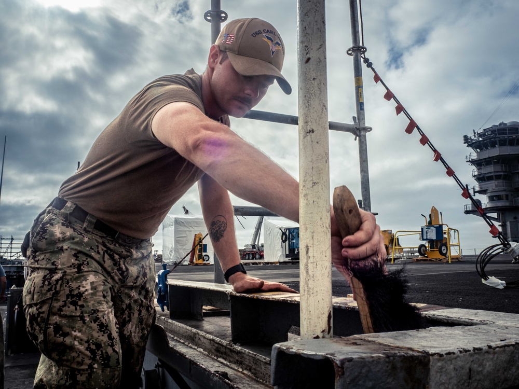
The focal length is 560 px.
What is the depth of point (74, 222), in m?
1.608
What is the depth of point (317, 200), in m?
1.131
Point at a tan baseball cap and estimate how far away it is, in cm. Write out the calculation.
Position in the image: (254, 49)
Endpoints: (226, 24), (291, 87)
Apparent span = √((291 − 226)² + (87 − 24)²) = 91 px
Actual span ≈ 25.1 cm
Depth = focal length × actual span ÷ apparent span = 560 × 25.1 ÷ 91 = 154.5 cm
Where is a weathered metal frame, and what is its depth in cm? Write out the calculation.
Position in the image: (255, 310)
Endpoints: (169, 300), (360, 324)
Apparent span = √((360 − 169)² + (324 − 300)²) = 193 px
Actual span ≈ 68.4 cm
Depth = focal length × actual span ÷ apparent span = 560 × 68.4 ÷ 193 = 198.5 cm
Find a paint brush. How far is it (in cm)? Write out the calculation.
Position in the image: (374, 278)
Endpoints: (334, 190), (397, 330)
Apparent span = √((397 − 334)² + (330 − 190)²) = 154 px
Actual span ≈ 34.2 cm
Depth = focal length × actual span ÷ apparent span = 560 × 34.2 ÷ 154 = 124.4 cm
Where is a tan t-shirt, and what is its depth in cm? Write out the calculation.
Position in the image: (136, 162)
Endpoints: (105, 221), (189, 70)
Apparent span = √((189 − 105)² + (221 − 70)²) = 173 px
Actual span ≈ 49.2 cm
Depth = focal length × actual span ÷ apparent span = 560 × 49.2 ÷ 173 = 159.3 cm
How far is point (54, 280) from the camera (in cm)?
150.5
